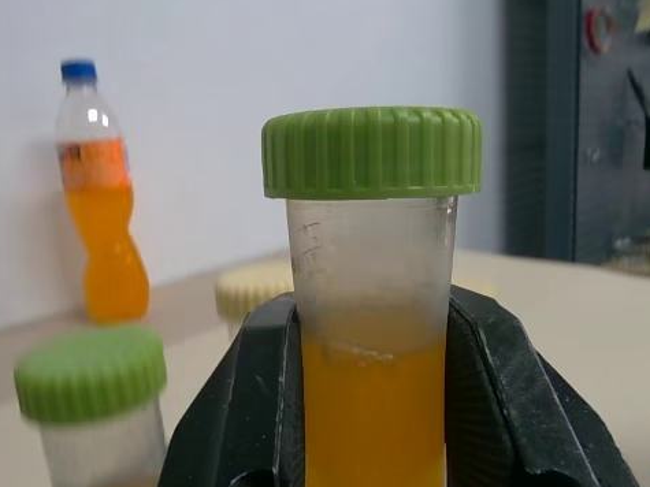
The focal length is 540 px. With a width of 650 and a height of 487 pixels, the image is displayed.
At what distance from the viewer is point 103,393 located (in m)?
0.126

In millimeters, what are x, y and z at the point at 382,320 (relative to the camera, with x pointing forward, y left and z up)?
(79, -8, -11)

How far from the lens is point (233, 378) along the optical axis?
7.0cm

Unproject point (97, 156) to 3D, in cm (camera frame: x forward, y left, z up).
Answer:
(52.2, 22.0, 8.4)

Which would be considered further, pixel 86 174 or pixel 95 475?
pixel 86 174

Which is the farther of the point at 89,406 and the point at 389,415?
the point at 89,406

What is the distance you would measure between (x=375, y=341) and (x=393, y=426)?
0.55 inches

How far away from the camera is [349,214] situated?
0.252ft

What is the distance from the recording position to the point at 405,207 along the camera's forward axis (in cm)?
7.6

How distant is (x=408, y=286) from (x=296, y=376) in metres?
0.021

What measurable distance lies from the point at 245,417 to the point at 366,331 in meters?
0.024

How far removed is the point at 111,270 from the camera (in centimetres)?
55.4

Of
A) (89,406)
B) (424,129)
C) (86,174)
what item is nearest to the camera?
(424,129)

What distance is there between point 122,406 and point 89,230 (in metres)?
0.456

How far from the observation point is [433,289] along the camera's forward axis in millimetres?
81

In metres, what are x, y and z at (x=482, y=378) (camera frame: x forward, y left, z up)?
(0.069, -0.020, -0.017)

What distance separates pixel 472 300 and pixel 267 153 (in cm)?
4.0

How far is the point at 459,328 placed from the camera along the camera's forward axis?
3.16 inches

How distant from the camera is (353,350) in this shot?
81mm

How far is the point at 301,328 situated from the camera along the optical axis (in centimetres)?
8.6

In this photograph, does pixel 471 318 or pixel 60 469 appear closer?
pixel 471 318

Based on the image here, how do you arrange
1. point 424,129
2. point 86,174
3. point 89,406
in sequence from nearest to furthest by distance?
1. point 424,129
2. point 89,406
3. point 86,174

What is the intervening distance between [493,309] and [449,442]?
22mm
